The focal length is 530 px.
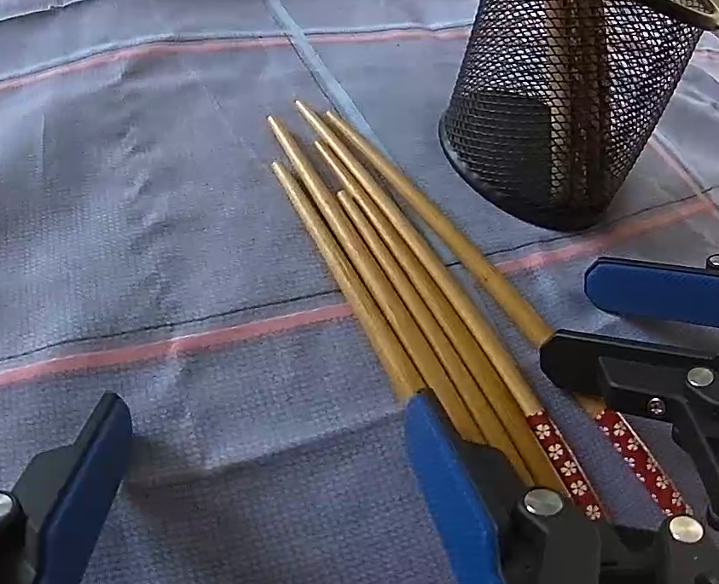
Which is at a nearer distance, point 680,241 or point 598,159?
point 598,159

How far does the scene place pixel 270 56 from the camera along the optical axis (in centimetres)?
22.4

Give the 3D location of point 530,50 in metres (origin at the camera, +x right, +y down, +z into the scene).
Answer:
(0.059, -0.077, 0.153)

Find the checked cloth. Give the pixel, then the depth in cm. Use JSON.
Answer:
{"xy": [108, 193], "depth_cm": 15.9}

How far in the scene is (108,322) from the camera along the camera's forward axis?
0.133 meters

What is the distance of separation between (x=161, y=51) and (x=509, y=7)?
0.506 ft

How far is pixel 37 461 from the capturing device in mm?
81

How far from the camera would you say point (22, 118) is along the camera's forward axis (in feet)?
0.561

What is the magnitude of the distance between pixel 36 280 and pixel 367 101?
0.152 m

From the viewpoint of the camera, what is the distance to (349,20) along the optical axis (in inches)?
10.19

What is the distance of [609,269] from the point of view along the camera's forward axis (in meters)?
0.162

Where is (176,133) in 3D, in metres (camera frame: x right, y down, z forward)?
(-0.068, -0.060, 0.182)

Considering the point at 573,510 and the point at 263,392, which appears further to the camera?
the point at 263,392

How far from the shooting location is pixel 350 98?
0.216m

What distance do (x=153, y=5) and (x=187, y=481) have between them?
9.29 inches

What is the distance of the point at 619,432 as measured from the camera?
0.467 feet

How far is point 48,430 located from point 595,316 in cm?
17.2

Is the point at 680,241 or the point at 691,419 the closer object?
the point at 691,419
